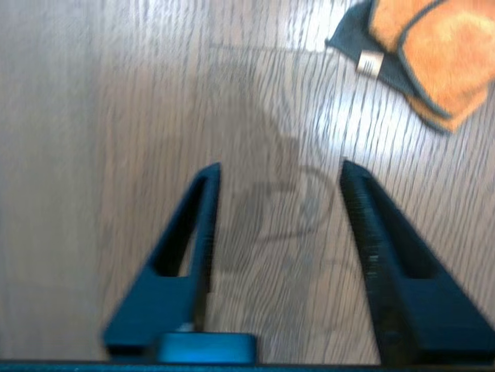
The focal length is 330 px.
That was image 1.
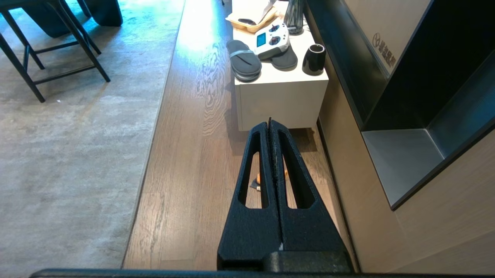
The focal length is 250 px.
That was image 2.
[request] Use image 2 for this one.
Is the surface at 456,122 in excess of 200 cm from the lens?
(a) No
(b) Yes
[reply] (a)
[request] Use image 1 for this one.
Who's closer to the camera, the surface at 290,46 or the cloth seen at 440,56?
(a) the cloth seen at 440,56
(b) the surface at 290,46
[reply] (a)
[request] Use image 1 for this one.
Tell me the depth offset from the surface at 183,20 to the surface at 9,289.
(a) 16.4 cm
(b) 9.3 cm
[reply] (b)
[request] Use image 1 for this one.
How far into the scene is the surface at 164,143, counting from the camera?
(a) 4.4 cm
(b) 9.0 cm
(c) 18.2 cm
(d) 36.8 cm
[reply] (d)
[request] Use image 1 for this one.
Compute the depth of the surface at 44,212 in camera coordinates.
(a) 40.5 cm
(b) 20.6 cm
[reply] (a)
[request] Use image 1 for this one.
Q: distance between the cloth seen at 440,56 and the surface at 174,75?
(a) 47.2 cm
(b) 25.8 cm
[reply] (b)
